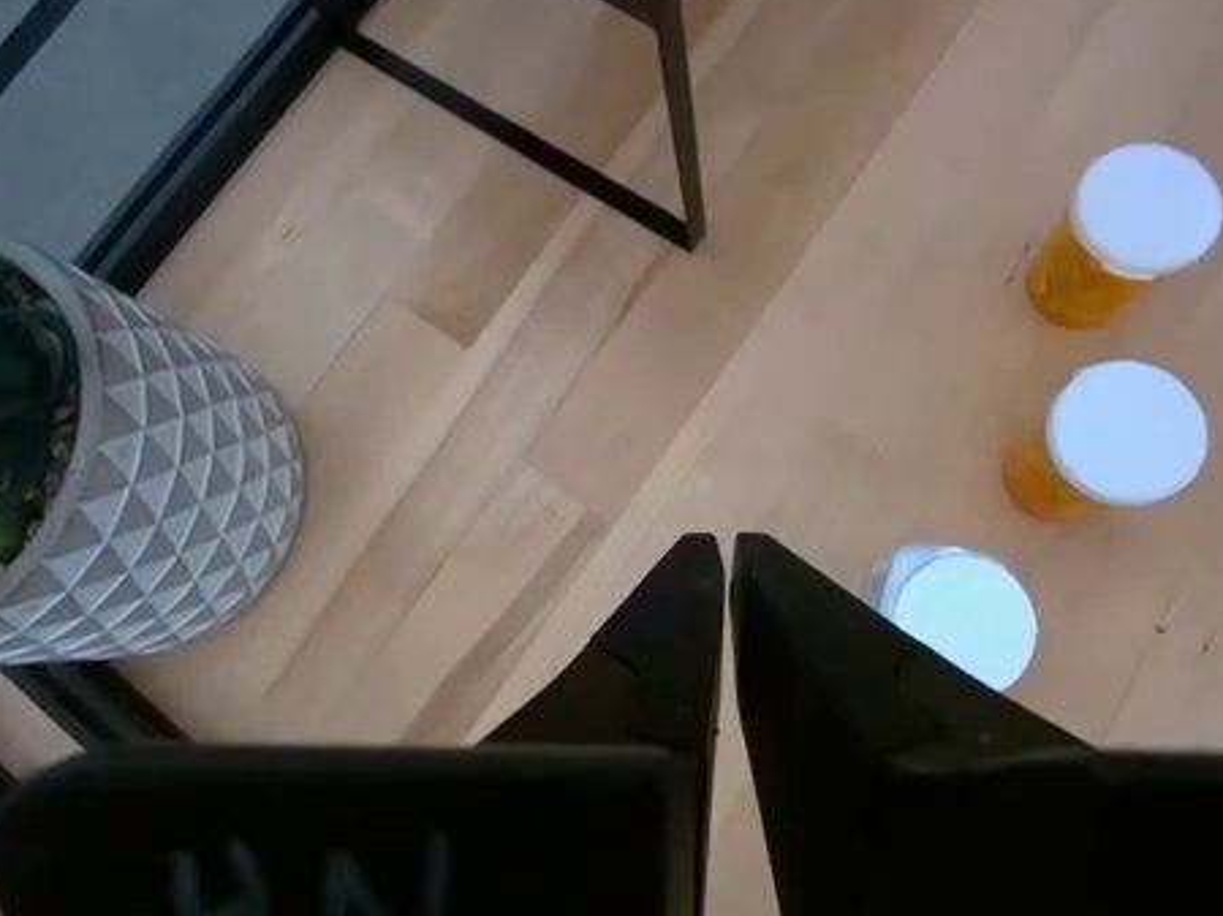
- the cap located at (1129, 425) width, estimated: 0.045 m
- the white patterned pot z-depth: 0.271 m
